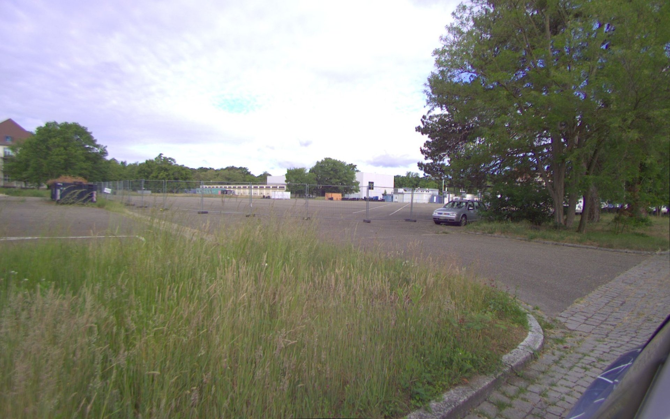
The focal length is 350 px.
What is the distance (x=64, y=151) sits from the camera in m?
62.2

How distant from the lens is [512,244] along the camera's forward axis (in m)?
11.5

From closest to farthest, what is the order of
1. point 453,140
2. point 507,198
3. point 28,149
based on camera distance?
point 507,198 → point 453,140 → point 28,149

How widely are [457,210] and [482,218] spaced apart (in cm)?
182

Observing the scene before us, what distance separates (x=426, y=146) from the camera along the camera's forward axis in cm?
2421

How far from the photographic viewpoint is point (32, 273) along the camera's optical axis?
3548mm

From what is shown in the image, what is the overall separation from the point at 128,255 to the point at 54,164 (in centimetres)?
7245

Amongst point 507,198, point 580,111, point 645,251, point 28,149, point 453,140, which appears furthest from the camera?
point 28,149

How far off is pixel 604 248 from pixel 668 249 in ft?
6.99

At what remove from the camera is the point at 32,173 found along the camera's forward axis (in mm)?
59696

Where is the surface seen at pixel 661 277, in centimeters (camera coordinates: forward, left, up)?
(751, -719, -149)

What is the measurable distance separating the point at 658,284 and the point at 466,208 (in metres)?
12.7

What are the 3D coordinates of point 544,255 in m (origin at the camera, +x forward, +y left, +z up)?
(9.44, -5.82, -1.32)

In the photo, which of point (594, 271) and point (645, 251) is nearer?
point (594, 271)

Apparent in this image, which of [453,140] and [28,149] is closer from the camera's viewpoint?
[453,140]

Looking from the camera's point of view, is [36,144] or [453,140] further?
[36,144]

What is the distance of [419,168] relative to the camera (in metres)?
24.0

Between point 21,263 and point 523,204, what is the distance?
55.3ft

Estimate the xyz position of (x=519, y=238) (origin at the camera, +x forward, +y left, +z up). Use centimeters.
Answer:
(1389, -759, -127)

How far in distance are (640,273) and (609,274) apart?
1.14 m

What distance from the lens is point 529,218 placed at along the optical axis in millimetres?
16635

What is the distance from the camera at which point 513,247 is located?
11.0 meters

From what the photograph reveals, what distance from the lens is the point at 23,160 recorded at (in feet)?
238
